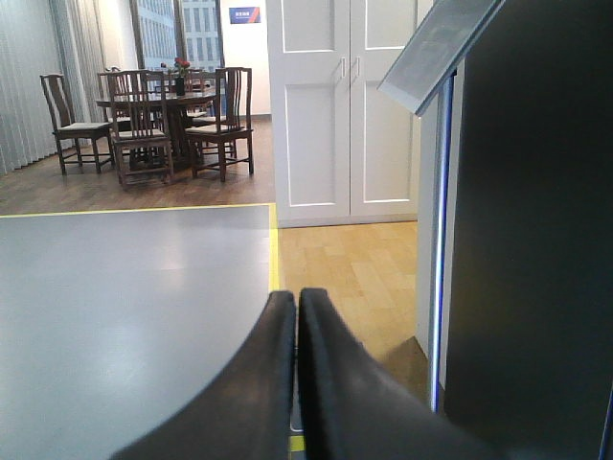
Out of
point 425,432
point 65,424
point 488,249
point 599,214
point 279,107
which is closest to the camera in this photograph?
point 425,432

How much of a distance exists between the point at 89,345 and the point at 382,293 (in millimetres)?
1251

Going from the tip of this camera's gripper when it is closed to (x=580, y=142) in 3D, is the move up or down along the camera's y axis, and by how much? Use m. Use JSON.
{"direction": "up", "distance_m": 0.134}

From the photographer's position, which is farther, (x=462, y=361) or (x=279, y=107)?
(x=279, y=107)

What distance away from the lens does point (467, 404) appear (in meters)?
1.212

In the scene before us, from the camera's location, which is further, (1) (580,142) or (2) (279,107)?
(2) (279,107)

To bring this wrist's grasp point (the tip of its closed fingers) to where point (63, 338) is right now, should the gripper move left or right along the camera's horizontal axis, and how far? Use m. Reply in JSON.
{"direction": "left", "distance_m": 0.951}

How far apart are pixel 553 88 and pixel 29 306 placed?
239.7cm

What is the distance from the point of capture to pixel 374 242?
2.704 metres

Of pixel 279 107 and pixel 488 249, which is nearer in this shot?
pixel 488 249

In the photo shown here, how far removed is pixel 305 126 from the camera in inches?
111.28

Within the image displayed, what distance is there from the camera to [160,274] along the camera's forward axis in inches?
97.66

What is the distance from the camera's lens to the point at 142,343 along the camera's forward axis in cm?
188.4

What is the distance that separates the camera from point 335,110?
2.796 meters

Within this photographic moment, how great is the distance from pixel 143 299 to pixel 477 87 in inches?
71.04

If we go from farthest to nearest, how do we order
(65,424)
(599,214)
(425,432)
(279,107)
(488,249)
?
(279,107), (65,424), (488,249), (599,214), (425,432)

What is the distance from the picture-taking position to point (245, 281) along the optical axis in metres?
2.338

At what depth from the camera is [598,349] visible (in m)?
0.731

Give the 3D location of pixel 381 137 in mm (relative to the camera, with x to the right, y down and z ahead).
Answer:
(524, -435, 2870)

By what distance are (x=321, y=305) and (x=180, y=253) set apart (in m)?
2.655

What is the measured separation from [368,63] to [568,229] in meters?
2.101

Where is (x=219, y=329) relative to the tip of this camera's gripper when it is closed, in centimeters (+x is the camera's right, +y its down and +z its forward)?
(-30.6, 45.7, 180.4)

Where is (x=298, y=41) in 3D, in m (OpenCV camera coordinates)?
(0.017, -0.938, 2.655)

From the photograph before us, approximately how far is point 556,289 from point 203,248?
2137 mm

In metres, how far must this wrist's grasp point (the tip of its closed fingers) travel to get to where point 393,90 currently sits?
0.775

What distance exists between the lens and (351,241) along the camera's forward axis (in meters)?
2.740

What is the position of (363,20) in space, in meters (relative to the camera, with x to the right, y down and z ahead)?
(0.376, -1.042, 2.626)
